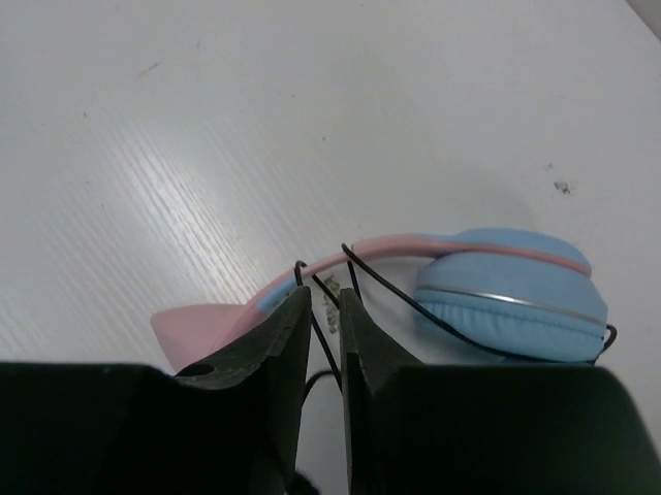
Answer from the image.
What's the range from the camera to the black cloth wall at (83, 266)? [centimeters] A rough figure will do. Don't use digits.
not visible
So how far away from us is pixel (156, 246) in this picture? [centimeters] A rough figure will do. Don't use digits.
twenty-two centimetres
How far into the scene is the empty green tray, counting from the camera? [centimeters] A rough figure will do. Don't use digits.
no empty green tray visible
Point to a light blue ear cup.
(511, 299)
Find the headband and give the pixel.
(403, 246)
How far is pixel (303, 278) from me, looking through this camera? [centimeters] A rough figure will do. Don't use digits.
twenty-two centimetres
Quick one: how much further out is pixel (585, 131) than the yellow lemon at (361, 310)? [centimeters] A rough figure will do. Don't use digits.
not visible
